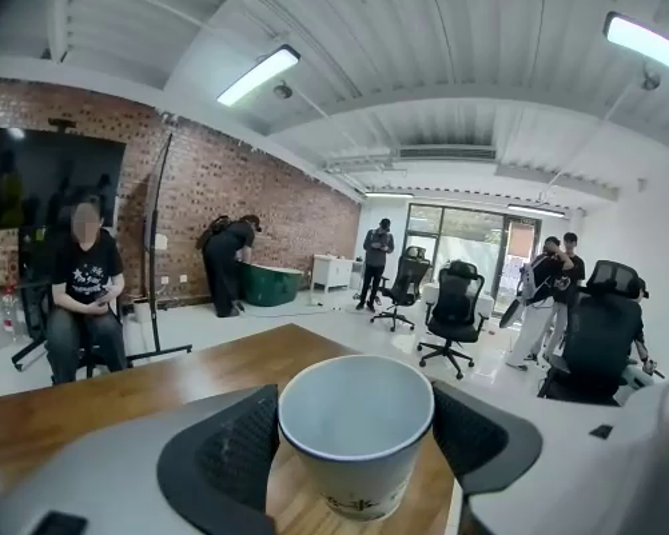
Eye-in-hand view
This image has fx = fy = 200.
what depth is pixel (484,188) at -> Estimated at 385.7 centimetres.
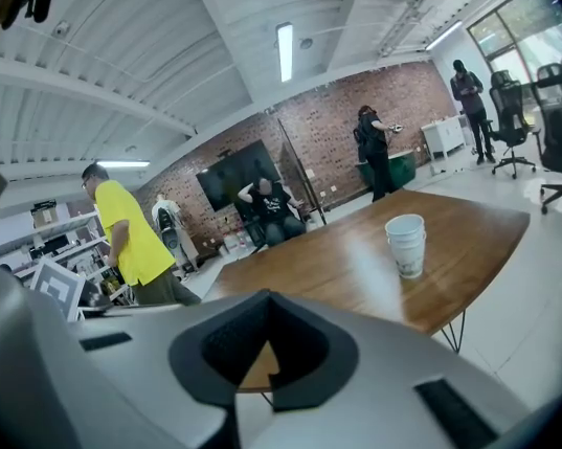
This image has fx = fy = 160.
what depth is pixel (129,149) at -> Estimated at 173.5 centimetres.
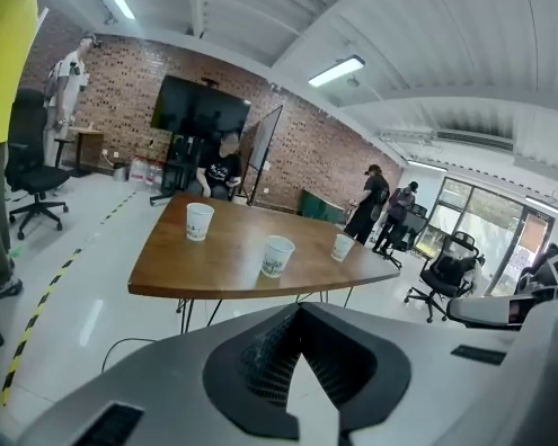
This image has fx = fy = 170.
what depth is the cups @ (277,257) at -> Estimated at 41.7 centimetres.
